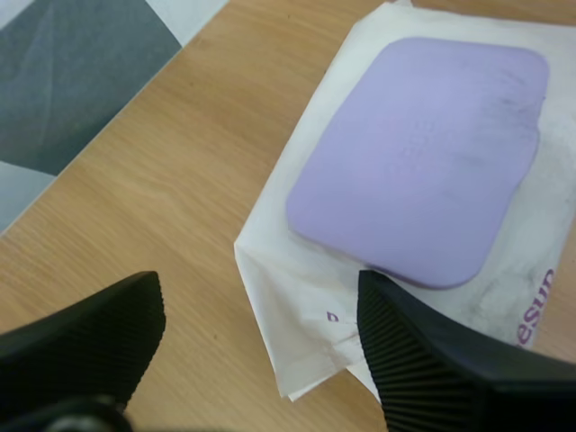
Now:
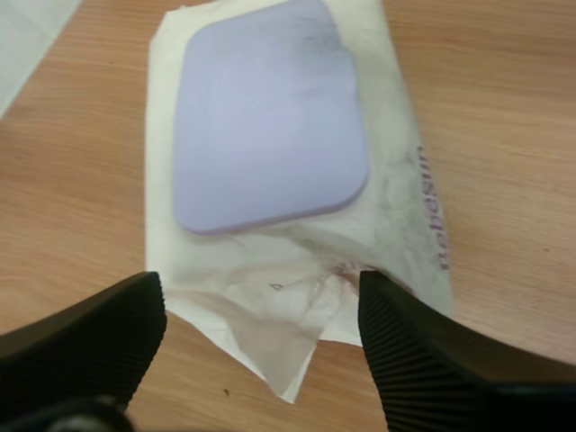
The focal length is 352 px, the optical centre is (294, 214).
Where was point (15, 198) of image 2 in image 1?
[182, 118]
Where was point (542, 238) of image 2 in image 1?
out of view
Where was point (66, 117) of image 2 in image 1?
[238, 57]
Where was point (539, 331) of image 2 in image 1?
out of view
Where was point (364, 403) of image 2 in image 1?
hidden
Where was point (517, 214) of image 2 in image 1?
out of view
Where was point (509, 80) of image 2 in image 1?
out of view
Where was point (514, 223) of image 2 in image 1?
out of view
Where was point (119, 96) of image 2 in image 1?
[288, 50]
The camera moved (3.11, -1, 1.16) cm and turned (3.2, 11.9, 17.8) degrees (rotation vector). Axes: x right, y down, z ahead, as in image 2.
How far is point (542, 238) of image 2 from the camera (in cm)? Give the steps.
Same point in image 1: out of view, so can't triangulate
Depth by eye ≈ 17.8 cm
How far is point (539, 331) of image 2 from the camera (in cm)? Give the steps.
Same point in image 1: out of view, so can't triangulate
Depth by eye ≈ 16.3 cm
